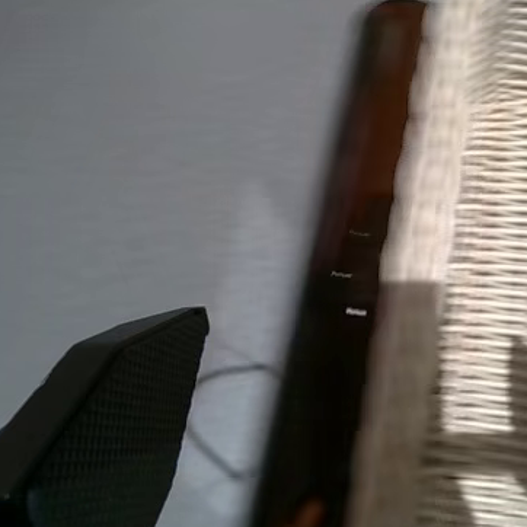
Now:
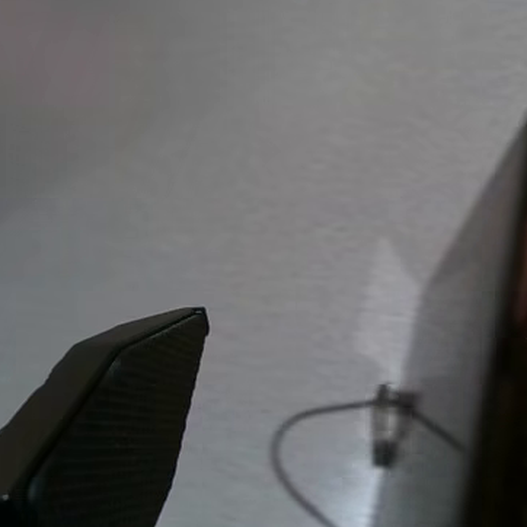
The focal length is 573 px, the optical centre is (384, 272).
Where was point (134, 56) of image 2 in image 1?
out of view
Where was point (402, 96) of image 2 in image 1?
[271, 30]
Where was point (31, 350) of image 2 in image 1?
out of view
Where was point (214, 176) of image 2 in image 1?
[63, 114]
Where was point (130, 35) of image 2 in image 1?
out of view
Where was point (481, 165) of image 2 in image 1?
hidden
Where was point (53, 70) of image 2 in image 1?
out of view
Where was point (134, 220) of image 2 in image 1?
out of view
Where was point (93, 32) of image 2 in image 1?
out of view
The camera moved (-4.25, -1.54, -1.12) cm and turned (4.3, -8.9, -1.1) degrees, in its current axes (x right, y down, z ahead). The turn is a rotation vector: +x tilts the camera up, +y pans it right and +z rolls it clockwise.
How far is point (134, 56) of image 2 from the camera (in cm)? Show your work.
Same point in image 1: out of view, so can't triangulate
Depth by eye ≈ 75.4 cm
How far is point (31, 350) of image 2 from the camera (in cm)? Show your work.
Same point in image 1: out of view, so can't triangulate
Depth by eye ≈ 62.5 cm
